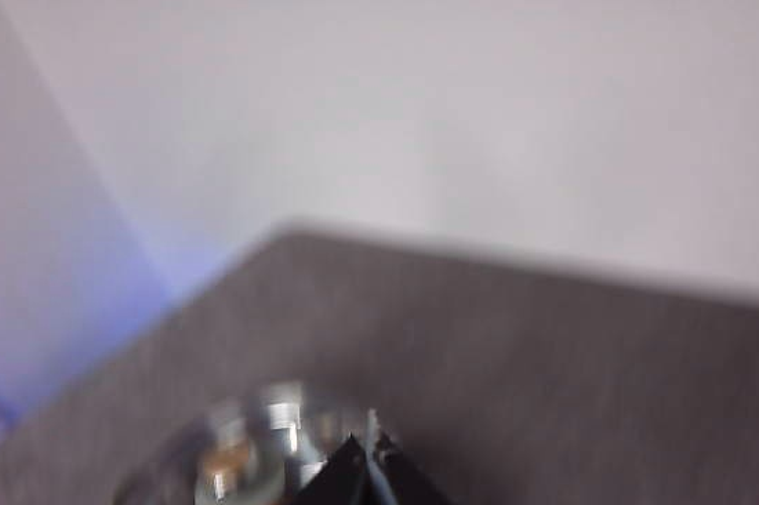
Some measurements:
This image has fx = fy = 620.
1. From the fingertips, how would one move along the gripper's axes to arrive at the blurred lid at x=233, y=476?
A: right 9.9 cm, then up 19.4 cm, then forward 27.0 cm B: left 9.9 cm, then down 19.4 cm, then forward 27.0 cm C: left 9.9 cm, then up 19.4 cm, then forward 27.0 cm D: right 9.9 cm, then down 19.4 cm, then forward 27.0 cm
B: left 9.9 cm, then down 19.4 cm, then forward 27.0 cm
